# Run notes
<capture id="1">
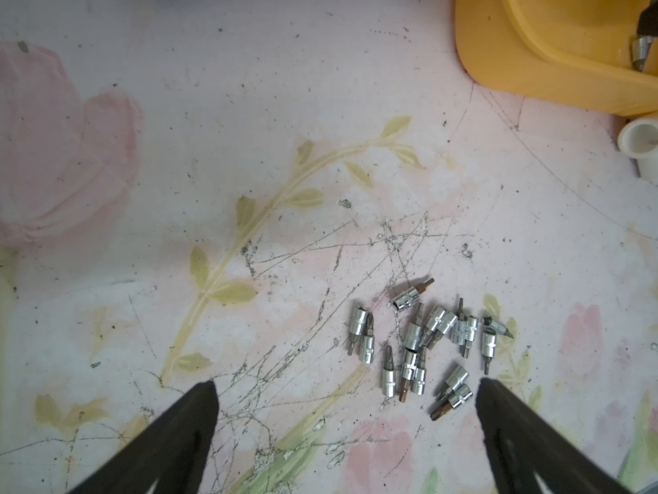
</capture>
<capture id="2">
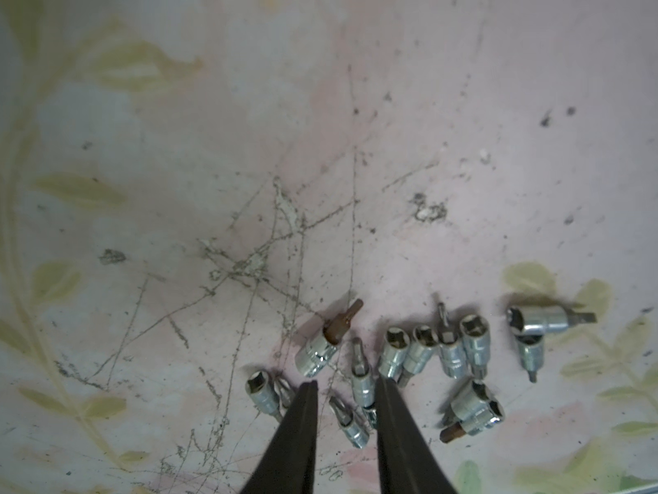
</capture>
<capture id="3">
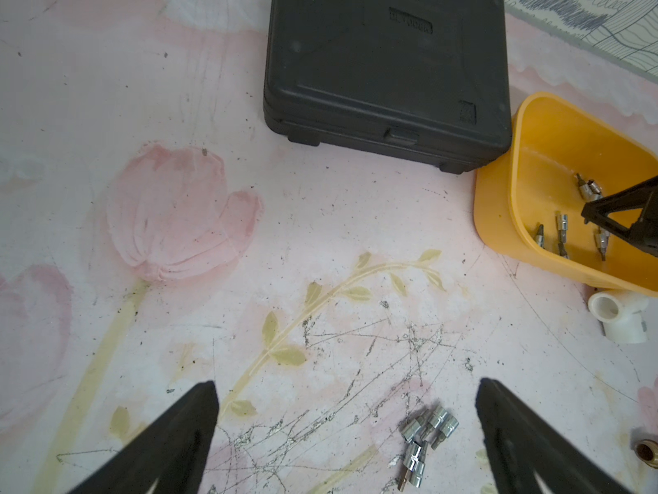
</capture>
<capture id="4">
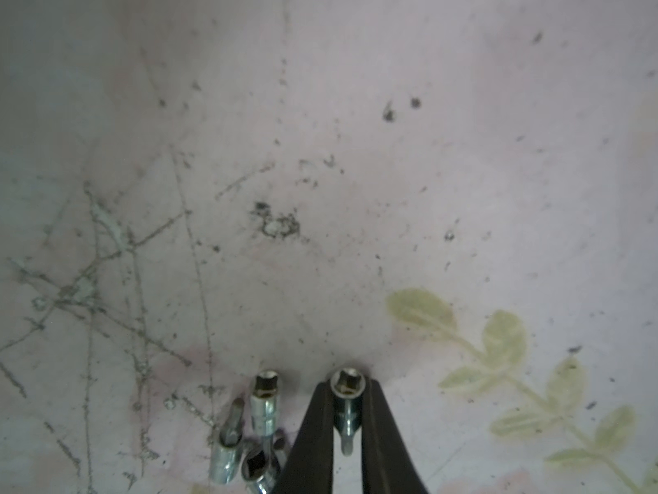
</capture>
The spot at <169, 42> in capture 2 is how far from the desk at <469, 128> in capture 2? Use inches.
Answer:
3.2
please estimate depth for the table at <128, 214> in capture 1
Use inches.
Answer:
7.1
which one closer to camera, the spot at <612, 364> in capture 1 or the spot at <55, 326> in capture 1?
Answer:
spot at <55, 326> in capture 1
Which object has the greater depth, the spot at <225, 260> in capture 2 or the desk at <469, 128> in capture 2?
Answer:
spot at <225, 260> in capture 2
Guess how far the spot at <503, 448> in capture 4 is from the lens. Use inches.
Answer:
4.2
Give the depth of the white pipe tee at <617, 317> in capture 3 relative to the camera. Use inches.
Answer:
11.7
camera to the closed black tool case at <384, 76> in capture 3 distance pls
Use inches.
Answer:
8.7
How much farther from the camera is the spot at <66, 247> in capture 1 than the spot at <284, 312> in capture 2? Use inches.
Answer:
2.5
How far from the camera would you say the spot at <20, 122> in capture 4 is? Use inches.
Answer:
2.8
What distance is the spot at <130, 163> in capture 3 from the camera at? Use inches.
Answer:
9.0
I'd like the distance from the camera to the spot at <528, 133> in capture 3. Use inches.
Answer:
12.2
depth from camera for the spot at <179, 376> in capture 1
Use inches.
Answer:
7.5
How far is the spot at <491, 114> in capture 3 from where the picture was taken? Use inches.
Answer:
9.6
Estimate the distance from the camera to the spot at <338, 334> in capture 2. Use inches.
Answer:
4.2
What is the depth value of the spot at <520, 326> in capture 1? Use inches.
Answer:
9.4
